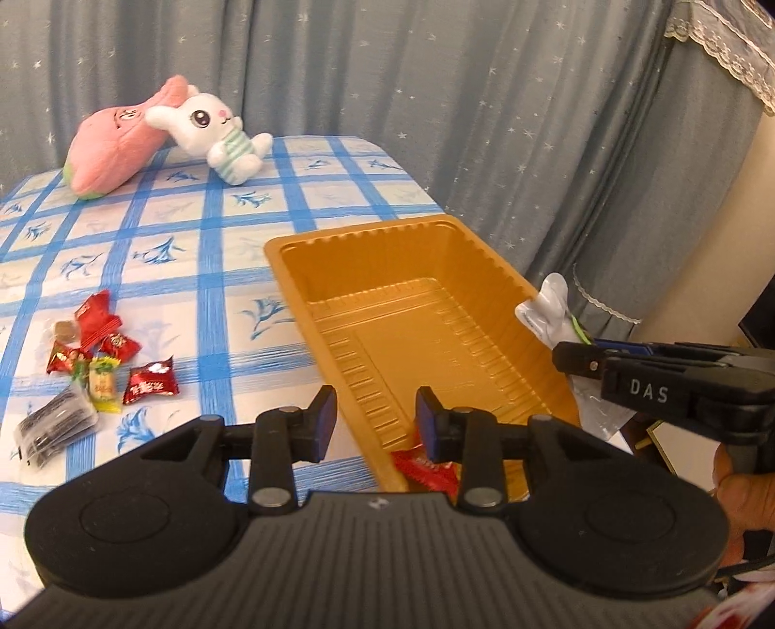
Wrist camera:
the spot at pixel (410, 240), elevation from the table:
5 cm
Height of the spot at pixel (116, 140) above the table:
9 cm
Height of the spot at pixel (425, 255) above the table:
3 cm
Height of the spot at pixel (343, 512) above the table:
18 cm
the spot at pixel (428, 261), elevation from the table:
2 cm
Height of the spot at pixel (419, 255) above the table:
3 cm
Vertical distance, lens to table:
24 cm
